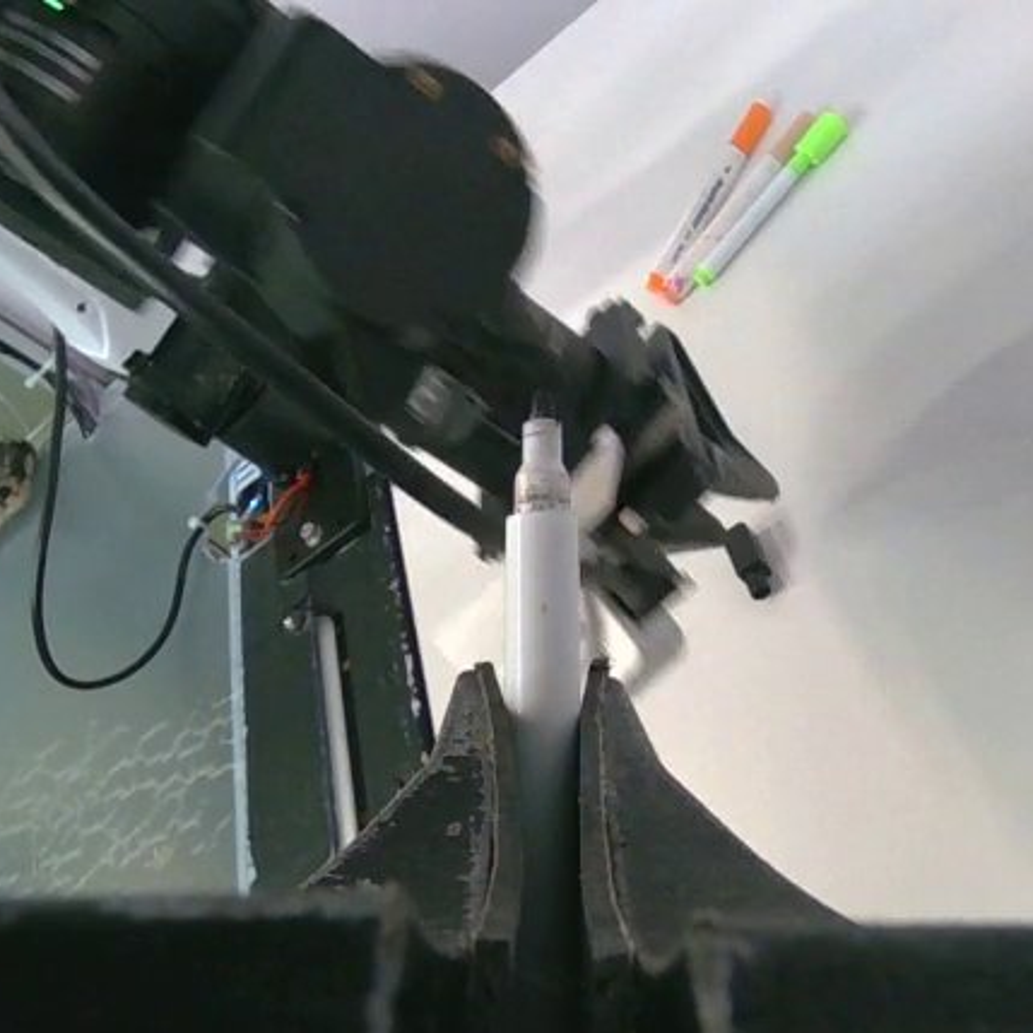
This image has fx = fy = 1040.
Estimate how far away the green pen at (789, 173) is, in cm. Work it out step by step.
Real size ~ 10.8 cm
Edge pixels: (694, 278), (842, 116)
Size in pixels = sqrt((842 - 694)**2 + (278 - 116)**2) = 219 px
Distance from the camera = focal length * real size / size in pixels = 1040 * 10.8 / 219 = 51.3 cm
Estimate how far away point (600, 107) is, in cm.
67.2
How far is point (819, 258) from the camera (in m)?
0.49
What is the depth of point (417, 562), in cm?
57.2
